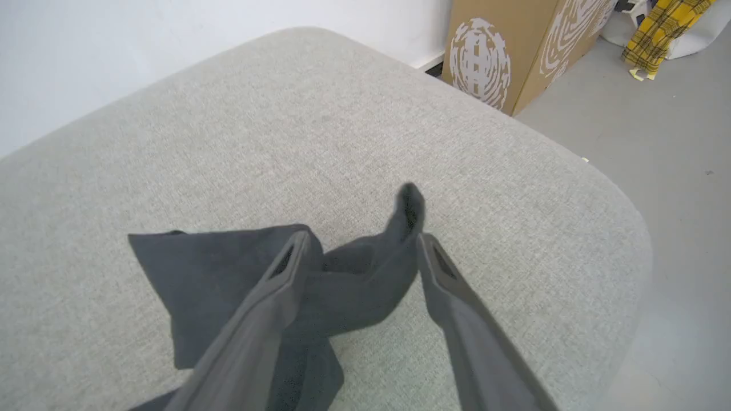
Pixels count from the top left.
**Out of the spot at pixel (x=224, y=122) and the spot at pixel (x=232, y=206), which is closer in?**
The spot at pixel (x=232, y=206).

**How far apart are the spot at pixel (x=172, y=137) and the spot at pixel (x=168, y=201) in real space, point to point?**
3.7 inches.

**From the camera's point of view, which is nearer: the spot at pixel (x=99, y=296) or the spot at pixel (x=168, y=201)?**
The spot at pixel (x=99, y=296).

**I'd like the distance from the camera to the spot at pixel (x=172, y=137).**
11.0 inches.

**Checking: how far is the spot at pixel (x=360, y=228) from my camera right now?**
7.5 inches.

